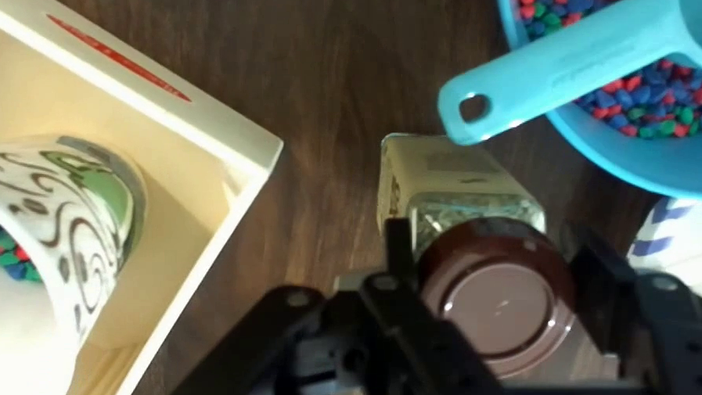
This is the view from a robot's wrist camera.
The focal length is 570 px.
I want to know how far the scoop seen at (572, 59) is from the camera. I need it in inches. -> 6.9
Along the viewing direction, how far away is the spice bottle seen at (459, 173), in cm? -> 19.8
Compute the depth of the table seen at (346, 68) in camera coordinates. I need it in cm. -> 24.6
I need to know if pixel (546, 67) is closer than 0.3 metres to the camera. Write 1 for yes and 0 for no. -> 1
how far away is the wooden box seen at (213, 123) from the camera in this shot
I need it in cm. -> 21.3
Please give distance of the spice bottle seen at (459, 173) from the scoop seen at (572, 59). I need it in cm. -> 5.2
